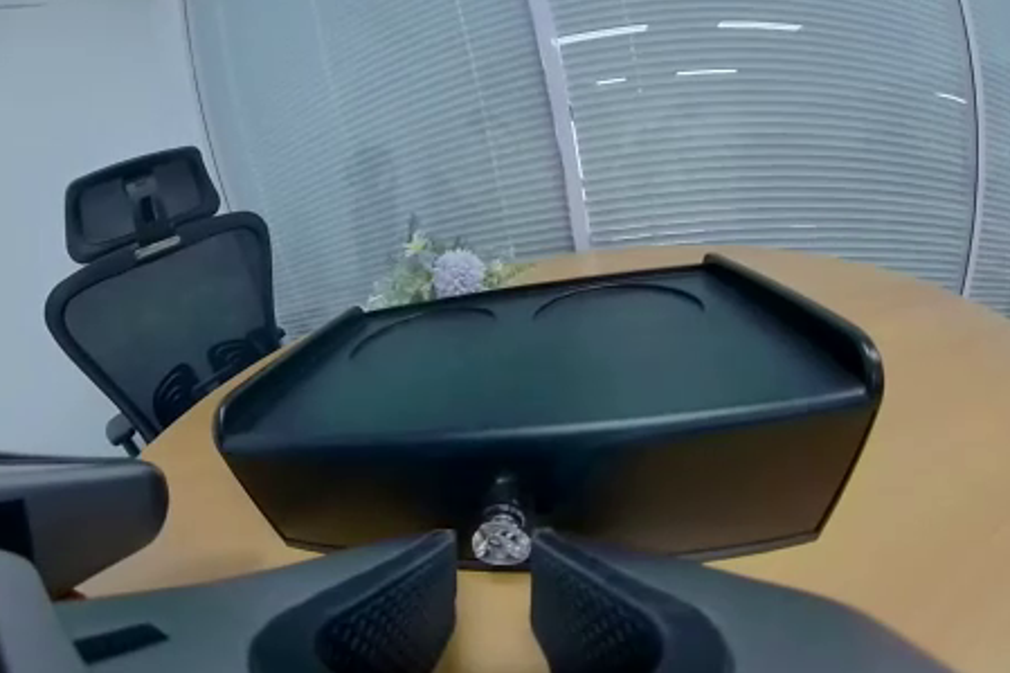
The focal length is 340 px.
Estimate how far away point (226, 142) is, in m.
0.775
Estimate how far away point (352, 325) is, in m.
0.206
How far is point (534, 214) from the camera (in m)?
0.707
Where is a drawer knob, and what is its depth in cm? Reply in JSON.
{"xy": [500, 539], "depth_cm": 8.6}
